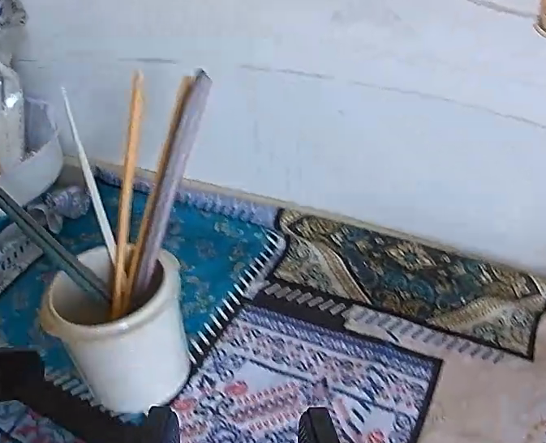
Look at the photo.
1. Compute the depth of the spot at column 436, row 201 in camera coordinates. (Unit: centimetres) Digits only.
39.5
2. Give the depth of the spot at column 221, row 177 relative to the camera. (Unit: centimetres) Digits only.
49.0
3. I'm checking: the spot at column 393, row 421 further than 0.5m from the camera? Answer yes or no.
no
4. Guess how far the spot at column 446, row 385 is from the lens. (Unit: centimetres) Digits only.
34.6
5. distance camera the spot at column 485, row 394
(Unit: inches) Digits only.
13.3
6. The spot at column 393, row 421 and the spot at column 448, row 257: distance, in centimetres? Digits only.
13.7
